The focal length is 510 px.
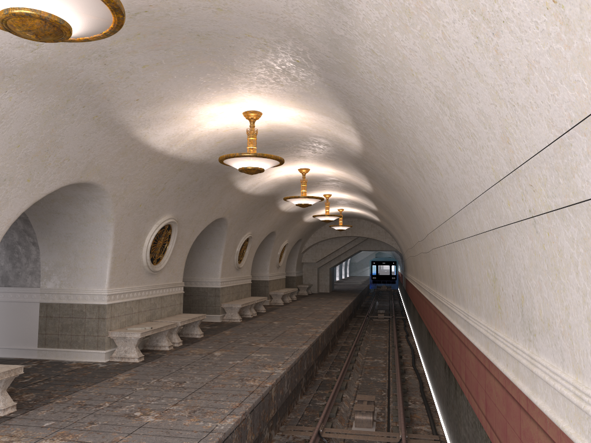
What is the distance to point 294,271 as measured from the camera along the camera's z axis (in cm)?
2647

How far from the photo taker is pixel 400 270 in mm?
38652

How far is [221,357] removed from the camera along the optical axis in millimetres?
9229

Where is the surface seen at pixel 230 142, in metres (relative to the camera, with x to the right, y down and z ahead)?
(-1.18, -1.43, 9.31)

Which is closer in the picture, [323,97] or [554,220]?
[554,220]

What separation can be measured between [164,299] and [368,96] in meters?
7.60

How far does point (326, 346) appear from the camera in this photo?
14.8 metres

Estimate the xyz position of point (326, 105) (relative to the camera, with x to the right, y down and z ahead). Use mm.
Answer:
(396, -1490, 6559)

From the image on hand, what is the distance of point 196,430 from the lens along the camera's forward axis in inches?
207

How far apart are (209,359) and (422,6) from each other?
773cm

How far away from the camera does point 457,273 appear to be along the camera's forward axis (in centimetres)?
575

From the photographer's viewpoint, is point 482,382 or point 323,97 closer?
point 482,382

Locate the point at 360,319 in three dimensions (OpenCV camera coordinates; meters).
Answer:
(3.11, 4.72, 24.55)

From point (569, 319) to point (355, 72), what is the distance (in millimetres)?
3018

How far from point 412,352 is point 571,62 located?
14796mm

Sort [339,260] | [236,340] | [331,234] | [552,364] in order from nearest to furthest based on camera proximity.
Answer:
[552,364]
[236,340]
[331,234]
[339,260]

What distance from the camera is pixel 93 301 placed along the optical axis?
883 cm

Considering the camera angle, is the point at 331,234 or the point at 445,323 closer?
the point at 445,323

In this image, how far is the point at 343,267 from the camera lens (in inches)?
2174

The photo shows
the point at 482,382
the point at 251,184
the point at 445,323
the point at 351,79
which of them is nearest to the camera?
the point at 482,382

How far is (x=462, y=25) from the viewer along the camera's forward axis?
223 centimetres

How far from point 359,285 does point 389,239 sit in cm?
1208

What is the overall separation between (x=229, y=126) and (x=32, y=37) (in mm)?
5441
